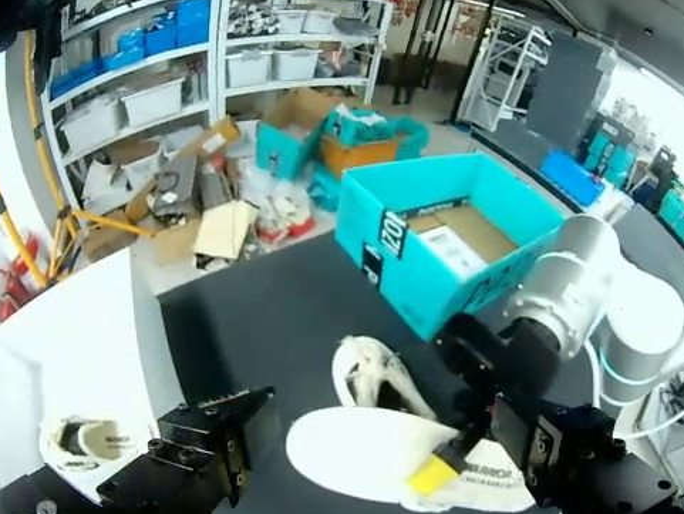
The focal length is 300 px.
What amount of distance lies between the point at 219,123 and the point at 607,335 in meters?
1.919

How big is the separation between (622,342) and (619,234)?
115.8 cm

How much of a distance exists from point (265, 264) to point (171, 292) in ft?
0.616

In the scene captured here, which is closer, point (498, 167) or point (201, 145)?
point (498, 167)

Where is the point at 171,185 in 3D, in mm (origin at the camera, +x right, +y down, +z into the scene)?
(-942, -406, 1427)

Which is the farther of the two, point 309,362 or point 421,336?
point 421,336

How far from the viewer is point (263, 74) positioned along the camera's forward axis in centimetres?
170.1

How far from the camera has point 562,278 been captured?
244mm

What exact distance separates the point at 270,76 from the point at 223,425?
2189 millimetres

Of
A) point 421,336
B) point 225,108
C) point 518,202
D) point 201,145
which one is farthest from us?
point 225,108

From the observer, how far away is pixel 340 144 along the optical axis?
5.121 feet

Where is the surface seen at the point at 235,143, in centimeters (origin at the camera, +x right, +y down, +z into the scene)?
(-72.4, -76.3, 182.1)

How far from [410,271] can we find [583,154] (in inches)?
65.43

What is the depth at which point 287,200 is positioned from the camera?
1.637m

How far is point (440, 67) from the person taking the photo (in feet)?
10.443

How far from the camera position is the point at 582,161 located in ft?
4.216

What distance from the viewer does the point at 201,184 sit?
1.611 meters

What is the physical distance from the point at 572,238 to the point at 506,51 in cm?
396.7

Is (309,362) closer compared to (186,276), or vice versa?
(309,362)

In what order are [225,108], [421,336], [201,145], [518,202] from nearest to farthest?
[421,336] → [518,202] → [201,145] → [225,108]

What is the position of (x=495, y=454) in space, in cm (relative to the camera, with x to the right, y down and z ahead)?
(13.3, 17.6, 19.9)

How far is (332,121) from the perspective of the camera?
1554 millimetres

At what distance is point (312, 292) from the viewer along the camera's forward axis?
20.29 inches
